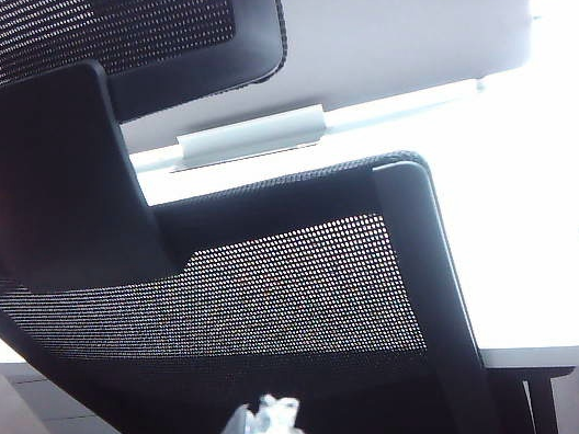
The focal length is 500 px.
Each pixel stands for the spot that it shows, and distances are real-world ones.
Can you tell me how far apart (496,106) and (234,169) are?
52.0 cm

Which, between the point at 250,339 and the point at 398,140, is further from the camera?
the point at 398,140

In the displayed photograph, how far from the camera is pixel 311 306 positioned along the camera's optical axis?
1.295 feet

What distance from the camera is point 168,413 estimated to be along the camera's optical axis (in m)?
0.567

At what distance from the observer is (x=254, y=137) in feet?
3.615

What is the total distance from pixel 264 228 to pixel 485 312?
255mm

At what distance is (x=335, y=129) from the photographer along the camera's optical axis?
3.475 feet

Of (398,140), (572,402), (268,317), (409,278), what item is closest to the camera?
(409,278)

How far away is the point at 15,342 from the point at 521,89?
913 millimetres

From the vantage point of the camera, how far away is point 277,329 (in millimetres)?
423

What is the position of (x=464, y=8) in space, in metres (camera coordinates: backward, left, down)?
(-0.922, -0.325, -0.389)

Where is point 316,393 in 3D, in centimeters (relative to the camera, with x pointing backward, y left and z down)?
(-46.8, -2.5, 16.6)

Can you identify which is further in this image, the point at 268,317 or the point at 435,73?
the point at 435,73

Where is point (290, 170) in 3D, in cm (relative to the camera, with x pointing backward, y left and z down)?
(-93.8, -0.1, -8.8)

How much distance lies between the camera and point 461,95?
3.297 feet

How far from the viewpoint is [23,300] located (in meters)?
0.473

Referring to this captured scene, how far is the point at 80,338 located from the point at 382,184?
349mm

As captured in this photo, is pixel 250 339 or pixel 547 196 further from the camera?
pixel 547 196

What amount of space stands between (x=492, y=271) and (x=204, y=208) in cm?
33.0

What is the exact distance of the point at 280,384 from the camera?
0.470m

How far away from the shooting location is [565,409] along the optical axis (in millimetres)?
1202

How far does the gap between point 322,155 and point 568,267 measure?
0.537 meters

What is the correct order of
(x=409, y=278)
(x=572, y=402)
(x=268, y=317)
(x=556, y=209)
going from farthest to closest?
(x=572, y=402), (x=556, y=209), (x=268, y=317), (x=409, y=278)
